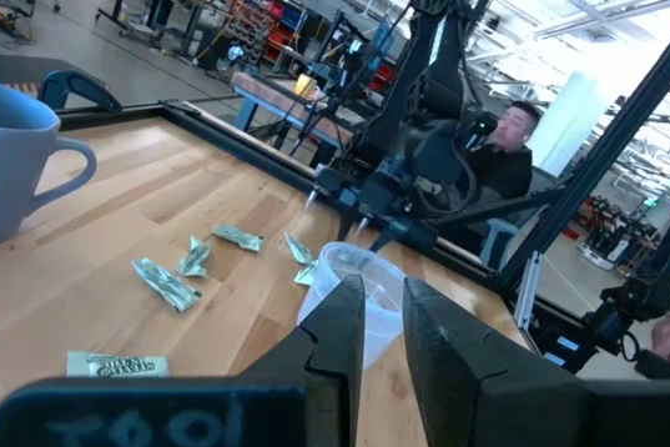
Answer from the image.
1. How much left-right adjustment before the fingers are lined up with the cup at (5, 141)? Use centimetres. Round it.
Left: 24 centimetres.
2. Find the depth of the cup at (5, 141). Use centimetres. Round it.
Approximately 26 centimetres.
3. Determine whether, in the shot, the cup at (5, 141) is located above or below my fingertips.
Above.
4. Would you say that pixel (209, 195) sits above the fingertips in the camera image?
Yes.
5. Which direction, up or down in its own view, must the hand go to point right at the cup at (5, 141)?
Up.
